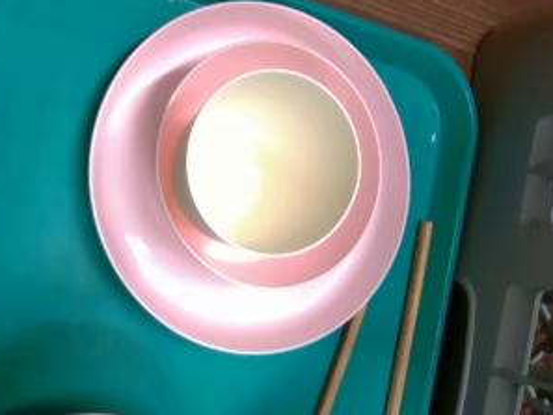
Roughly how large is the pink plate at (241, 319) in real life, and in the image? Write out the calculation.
True size ≈ 18.7 cm
Edges: (249, 2), (249, 352)
Apparent size = 352 − 2 = 350 px
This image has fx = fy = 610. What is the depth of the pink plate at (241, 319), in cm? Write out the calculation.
Distance = focal length × true size / apparent size = 610 × 18.7 / 350 = 32.6 cm
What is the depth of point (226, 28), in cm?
31.9
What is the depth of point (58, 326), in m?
0.315
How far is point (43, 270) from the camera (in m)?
0.311
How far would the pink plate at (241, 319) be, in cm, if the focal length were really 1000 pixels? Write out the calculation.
Distance = focal length × true size / apparent size = 1000 × 18.7 / 350 = 53.4 cm
